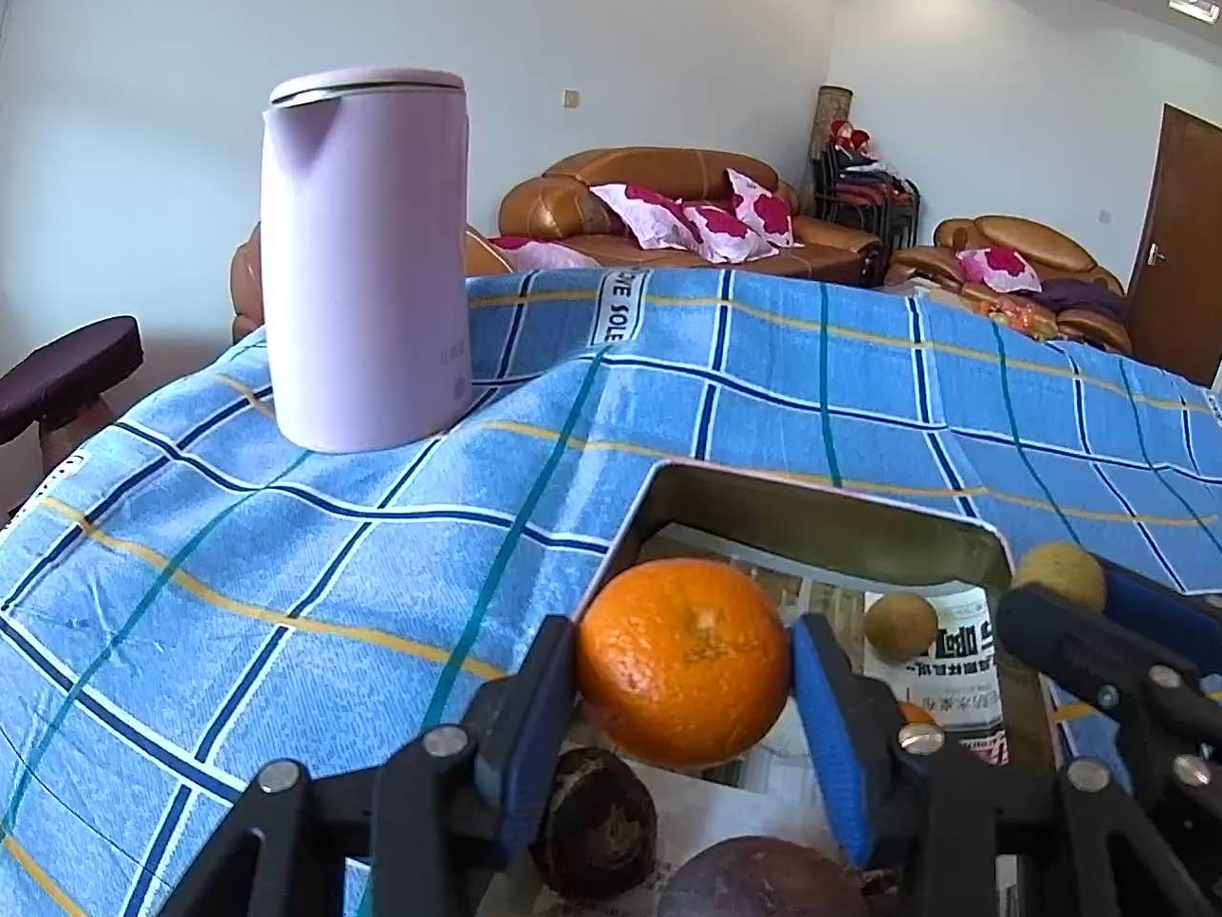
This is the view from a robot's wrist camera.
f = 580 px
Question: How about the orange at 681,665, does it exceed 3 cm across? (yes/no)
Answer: Yes

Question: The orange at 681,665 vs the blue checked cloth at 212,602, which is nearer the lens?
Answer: orange

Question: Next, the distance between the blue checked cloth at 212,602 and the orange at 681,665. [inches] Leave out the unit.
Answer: 8.6

